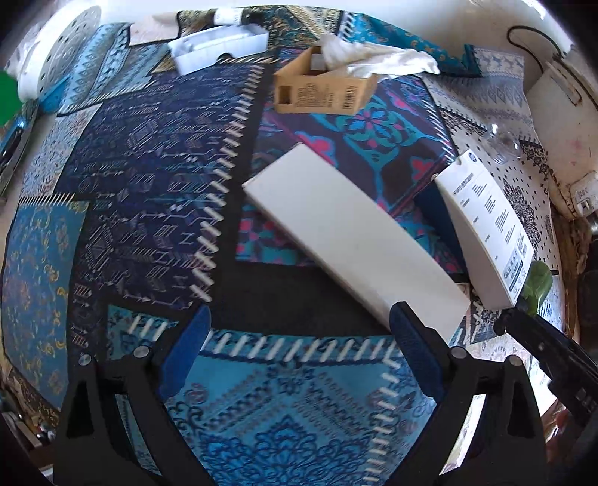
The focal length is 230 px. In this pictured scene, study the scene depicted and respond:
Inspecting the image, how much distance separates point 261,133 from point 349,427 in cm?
21.3

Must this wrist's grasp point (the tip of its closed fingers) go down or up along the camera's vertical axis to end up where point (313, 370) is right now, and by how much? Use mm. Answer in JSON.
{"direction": "down", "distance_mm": 38}

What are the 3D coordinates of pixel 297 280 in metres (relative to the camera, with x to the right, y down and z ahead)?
(-0.002, 0.022, 0.130)

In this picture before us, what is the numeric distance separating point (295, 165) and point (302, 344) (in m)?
0.104

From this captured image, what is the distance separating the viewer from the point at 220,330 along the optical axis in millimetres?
116

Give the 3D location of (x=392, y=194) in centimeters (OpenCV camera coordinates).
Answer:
(6.7, -3.4, 15.6)

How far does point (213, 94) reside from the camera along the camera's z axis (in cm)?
17.2

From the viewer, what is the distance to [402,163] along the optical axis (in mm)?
168

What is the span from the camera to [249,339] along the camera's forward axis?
0.382ft

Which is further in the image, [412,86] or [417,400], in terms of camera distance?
[412,86]

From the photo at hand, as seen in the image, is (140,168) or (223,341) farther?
(140,168)

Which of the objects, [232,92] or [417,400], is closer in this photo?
[417,400]

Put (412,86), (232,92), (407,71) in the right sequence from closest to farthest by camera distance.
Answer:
1. (407,71)
2. (232,92)
3. (412,86)

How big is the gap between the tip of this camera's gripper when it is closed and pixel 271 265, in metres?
0.026

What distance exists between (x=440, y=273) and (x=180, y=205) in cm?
17.1

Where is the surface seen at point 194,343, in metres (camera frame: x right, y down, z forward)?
(-0.047, 0.046, 0.087)

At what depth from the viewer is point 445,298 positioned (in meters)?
0.118

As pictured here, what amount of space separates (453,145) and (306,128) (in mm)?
160

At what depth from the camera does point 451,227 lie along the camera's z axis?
0.444 ft

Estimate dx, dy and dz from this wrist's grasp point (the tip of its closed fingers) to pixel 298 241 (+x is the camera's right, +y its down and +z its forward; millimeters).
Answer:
(-1, -35, -9)

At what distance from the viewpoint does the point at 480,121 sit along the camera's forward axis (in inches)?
8.85

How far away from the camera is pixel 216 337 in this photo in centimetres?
11.5

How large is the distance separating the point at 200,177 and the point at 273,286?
0.089 metres

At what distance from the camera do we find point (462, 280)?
142mm

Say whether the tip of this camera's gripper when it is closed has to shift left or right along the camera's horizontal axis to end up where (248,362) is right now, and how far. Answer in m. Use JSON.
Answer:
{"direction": "left", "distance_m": 0.028}

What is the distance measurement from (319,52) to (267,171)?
0.152 m

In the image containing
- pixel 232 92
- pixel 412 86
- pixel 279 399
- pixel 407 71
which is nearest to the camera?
pixel 279 399
